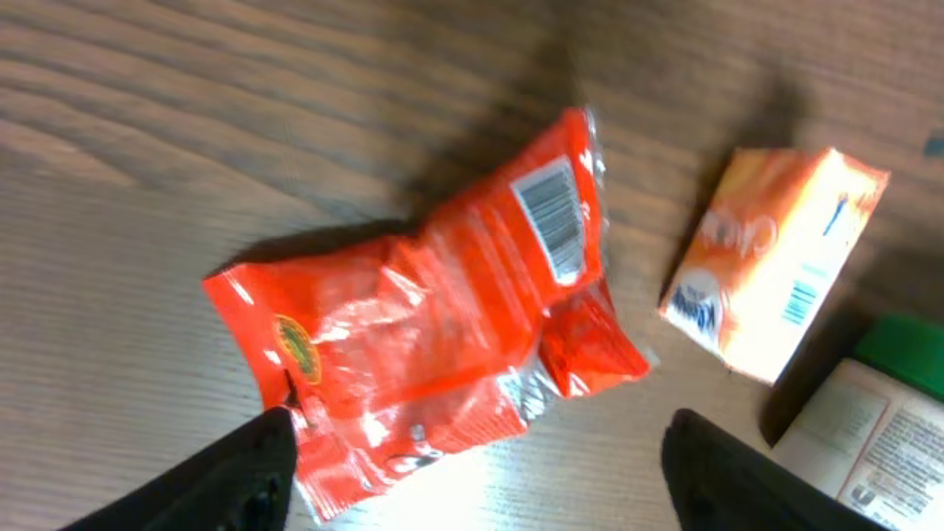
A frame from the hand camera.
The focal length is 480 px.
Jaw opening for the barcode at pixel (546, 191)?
1.7 cm.

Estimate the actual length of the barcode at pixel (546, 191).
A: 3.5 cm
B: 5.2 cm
A

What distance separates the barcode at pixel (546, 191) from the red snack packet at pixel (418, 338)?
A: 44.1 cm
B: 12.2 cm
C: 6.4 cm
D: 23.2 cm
C

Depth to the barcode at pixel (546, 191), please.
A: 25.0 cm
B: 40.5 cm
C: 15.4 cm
C

